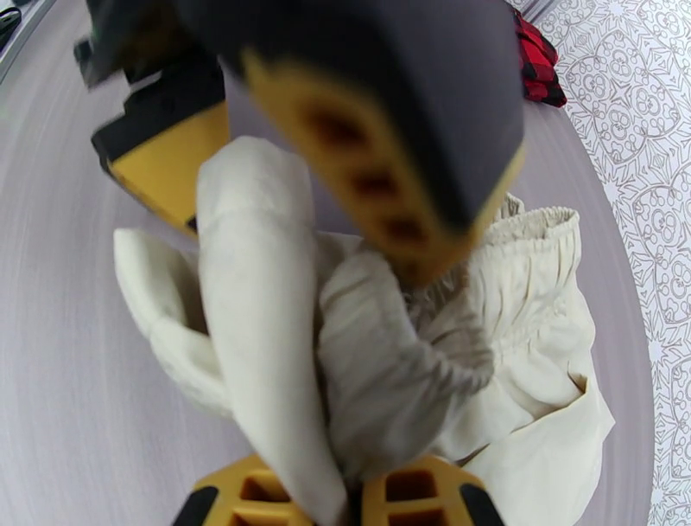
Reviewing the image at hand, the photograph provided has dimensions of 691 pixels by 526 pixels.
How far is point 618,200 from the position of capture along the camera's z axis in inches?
16.21

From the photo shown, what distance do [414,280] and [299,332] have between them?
30mm

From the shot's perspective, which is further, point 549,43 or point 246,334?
point 549,43

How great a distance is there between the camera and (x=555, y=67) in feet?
1.555

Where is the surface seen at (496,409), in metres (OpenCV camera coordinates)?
(0.076, 0.071, 0.158)

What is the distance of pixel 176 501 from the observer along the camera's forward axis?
0.125 m

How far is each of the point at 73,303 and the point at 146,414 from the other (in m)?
0.064

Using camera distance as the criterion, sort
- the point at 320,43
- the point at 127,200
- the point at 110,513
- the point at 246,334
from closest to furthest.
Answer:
the point at 320,43, the point at 246,334, the point at 110,513, the point at 127,200

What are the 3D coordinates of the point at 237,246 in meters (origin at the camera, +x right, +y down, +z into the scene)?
(-0.018, -0.003, 0.061)

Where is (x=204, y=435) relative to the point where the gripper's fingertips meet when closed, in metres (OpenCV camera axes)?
(-0.066, 0.027, 0.052)

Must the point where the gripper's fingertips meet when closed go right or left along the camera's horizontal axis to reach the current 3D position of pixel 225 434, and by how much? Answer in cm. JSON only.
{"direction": "left", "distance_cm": 5.6}

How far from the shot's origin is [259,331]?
5.9cm

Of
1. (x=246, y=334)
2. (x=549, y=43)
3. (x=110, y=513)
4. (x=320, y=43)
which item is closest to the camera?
(x=320, y=43)

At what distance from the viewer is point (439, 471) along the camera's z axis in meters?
0.065

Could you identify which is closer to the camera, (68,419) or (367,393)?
(367,393)

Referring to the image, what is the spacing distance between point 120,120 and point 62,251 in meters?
0.079

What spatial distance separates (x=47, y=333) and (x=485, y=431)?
0.718 ft

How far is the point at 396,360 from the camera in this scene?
66mm

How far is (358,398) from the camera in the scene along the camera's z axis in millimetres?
65

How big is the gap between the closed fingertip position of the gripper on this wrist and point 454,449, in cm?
8.4

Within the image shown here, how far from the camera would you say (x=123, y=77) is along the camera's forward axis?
0.183 metres

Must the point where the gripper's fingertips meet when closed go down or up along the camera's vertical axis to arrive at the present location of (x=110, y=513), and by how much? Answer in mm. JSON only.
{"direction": "down", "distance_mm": 66}

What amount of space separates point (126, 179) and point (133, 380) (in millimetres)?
88

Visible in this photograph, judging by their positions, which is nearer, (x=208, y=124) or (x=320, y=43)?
(x=320, y=43)

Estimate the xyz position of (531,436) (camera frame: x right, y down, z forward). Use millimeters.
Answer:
(102, 92, 160)

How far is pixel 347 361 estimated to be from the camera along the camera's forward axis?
66 mm

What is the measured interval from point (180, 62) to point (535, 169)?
340 millimetres
